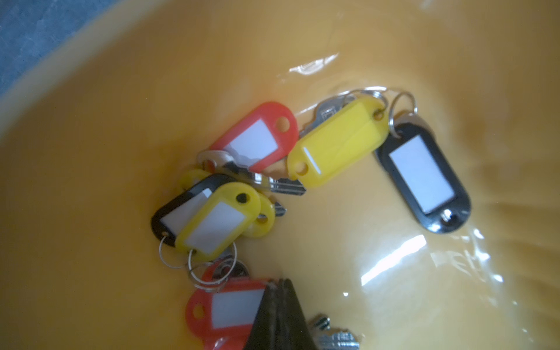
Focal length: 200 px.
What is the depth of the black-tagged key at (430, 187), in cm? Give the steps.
Physical span: about 4.4 cm
Edge pixels: (399, 138), (457, 228)
Apparent span = sqrt((457 - 399)^2 + (228 - 138)^2) = 107 px
Depth = focal length * physical span / apparent span = 200 * 4.4 / 107 = 8.2 cm
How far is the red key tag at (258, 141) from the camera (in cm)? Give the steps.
Physical span: about 3.2 cm
Edge pixels: (235, 160), (293, 114)
Apparent span = sqrt((293 - 235)^2 + (160 - 114)^2) = 74 px
Depth = focal length * physical span / apparent span = 200 * 3.2 / 74 = 8.6 cm
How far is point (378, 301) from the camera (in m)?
0.095
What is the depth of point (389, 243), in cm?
9.2
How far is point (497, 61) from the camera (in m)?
0.067
